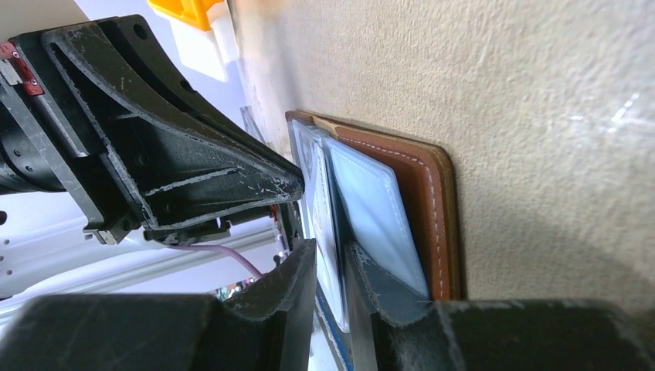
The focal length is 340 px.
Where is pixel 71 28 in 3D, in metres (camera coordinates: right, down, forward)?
(-0.119, -0.073, 0.150)

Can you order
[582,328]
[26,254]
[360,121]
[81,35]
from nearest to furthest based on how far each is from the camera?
1. [582,328]
2. [360,121]
3. [81,35]
4. [26,254]

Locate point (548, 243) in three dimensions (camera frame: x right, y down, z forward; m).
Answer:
(0.040, 0.010, 0.062)

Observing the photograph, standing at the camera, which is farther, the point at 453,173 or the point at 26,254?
the point at 26,254

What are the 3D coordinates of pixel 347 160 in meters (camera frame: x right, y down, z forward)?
(0.005, -0.011, 0.128)

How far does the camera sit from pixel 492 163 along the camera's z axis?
70 millimetres

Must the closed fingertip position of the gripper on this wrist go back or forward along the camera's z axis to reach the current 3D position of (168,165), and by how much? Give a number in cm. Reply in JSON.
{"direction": "forward", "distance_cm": 1.9}

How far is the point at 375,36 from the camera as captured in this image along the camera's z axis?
0.344ft

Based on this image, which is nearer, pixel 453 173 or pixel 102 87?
pixel 453 173

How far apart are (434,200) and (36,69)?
15.8 centimetres

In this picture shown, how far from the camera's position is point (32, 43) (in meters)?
0.131

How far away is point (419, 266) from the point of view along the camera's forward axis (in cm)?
9.5

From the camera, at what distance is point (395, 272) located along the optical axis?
4.34 inches

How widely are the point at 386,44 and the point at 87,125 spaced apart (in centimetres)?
13.4

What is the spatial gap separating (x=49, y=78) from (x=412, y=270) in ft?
0.519

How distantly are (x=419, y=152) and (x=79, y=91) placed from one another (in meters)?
0.143

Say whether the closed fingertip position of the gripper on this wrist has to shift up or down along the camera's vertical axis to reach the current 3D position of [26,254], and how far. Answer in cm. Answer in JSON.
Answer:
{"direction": "down", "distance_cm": 4.5}

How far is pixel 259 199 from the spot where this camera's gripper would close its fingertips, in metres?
0.055

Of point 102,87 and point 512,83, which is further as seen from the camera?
point 102,87

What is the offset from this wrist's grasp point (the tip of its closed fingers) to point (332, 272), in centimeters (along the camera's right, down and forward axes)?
(0.1, 1.2, 0.9)

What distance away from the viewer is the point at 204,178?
0.172m

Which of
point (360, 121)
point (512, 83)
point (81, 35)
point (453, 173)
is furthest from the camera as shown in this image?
point (81, 35)

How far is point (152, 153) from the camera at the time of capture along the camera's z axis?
0.164 meters

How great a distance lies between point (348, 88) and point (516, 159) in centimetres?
8.3

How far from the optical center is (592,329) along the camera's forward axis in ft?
0.103

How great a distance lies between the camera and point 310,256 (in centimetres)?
11.9

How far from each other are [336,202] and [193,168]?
0.079 meters
